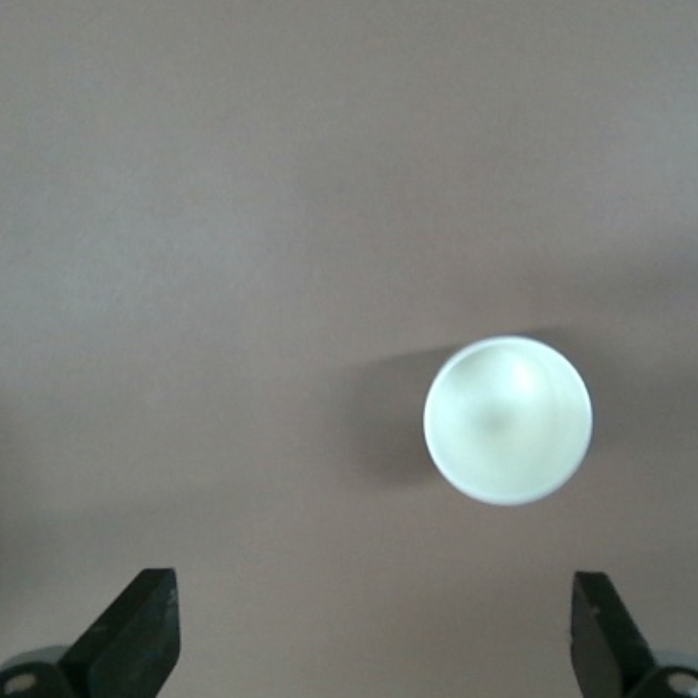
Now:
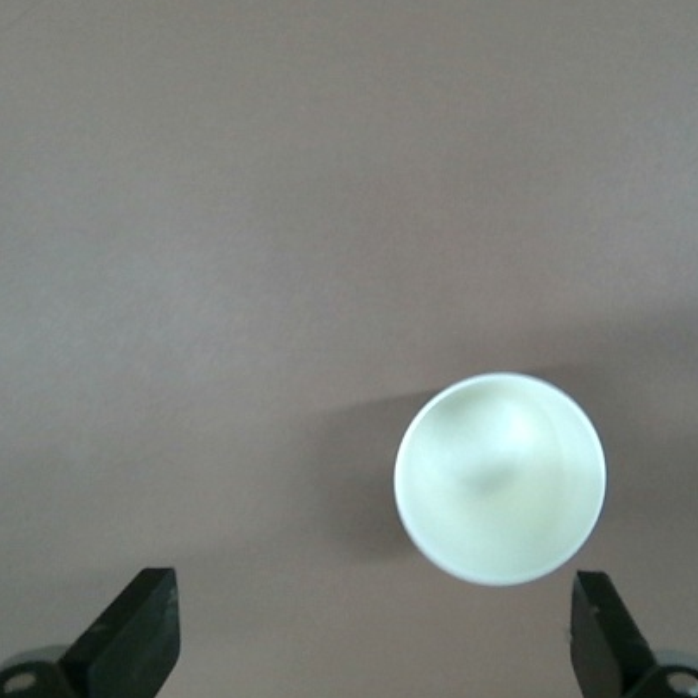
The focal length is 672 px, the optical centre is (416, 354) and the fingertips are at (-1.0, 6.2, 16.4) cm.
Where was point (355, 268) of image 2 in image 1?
[383, 242]
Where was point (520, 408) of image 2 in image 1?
[523, 362]
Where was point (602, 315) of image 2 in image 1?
[593, 282]
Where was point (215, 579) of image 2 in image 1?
[267, 503]
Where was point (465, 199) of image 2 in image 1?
[478, 183]
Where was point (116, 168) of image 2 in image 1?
[178, 154]
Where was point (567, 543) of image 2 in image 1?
[562, 469]
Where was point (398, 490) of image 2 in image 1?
[426, 431]
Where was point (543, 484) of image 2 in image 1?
[541, 423]
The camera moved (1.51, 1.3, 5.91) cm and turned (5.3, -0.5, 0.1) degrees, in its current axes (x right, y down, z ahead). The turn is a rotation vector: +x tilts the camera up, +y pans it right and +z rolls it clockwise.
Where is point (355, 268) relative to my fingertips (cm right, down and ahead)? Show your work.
Match in image 1: (383, 242)
Lens distortion: small
Without the rotation = (383, 242) rotated by (-5.3, 0.5, -0.1) degrees = (389, 305)
Parallax in y = 305 - 268 = 37 px
Pixels from centre = 305 - 354 = -49 px
Depth = (focal length · move down - pixels from centre · move ahead) / parallax = (672 · 1.3 - (-49) · 5.91) / 37 = (873.6 - (-289.59)) / 37 = 1163.19 / 37 = 31.4 cm
Right of the camera = (x - centre x) · depth / focal length = (355 - 416) · 31.4 / 672 = -2.9 cm
Down from the camera = (y - centre y) · depth / focal length = (268 - 354) · 31.4 / 672 = -4.0 cm
From the fingertips = (right, down, depth) - fingertips = (-2.9, -4.0, 31.4) - (-1.0, 6.2, 16.4) = (-1.9, -10.2, 15.0) cm
Between the fingers? no
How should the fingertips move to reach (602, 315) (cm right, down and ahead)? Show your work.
Match in image 1: (593, 282)
Lens distortion: small
Without the rotation = (593, 282) rotated by (-5.3, 0.5, -0.1) degrees = (598, 344)
Parallax in y = 344 - 315 = 29 px
Pixels from centre = 344 - 354 = -10 px
Depth = (focal length · move down - pixels from centre · move ahead) / parallax = (672 · 1.3 - (-10) · 5.91) / 29 = (873.6 - (-59.1)) / 29 = 932.7 / 29 = 32.2 cm
Right of the camera = (x - centre x) · depth / focal length = (602 - 416) · 32.2 / 672 = 8.9 cm
Down from the camera = (y - centre y) · depth / focal length = (315 - 354) · 32.2 / 672 = -1.9 cm
From the fingertips = (right, down, depth) - fingertips = (8.9, -1.9, 32.2) - (-1.0, 6.2, 16.4) = (9.9, -8.1, 15.8) cm
Between the fingers? no
